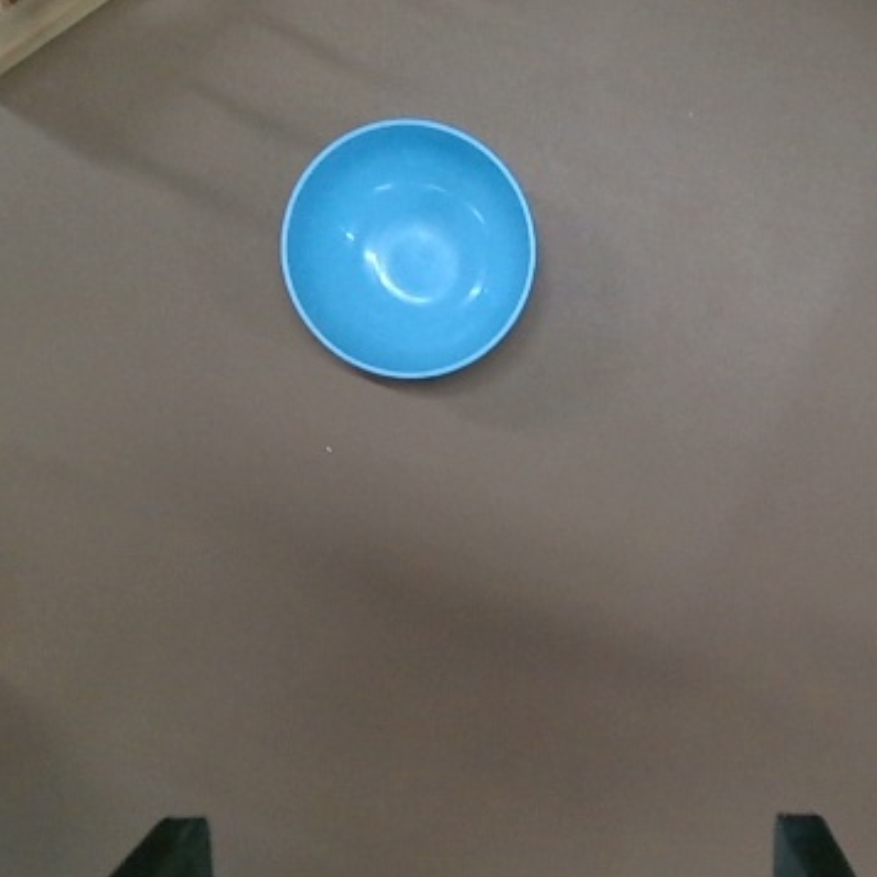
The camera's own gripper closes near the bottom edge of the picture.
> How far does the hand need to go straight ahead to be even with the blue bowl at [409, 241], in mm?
about 388 millimeters
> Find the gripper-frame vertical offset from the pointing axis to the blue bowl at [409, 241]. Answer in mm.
up 160 millimeters
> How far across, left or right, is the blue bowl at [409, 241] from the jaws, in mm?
left 73 millimeters
